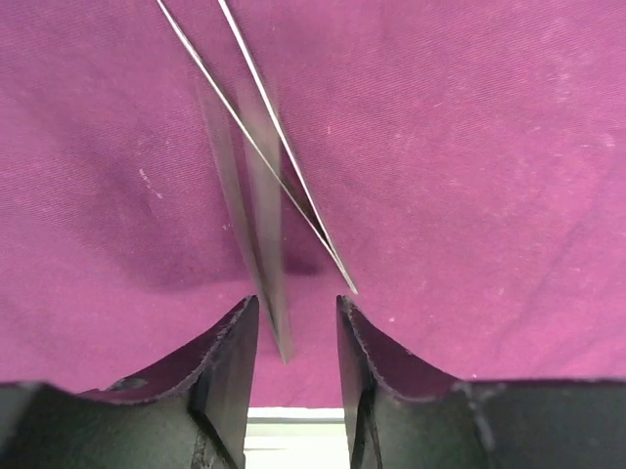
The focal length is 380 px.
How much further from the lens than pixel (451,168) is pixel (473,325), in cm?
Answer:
Around 5.0 centimetres
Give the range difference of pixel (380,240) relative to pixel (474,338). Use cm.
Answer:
Around -4.1 centimetres
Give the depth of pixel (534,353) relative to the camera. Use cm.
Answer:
Around 21.0 centimetres
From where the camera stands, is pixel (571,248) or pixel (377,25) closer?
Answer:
Pixel (377,25)
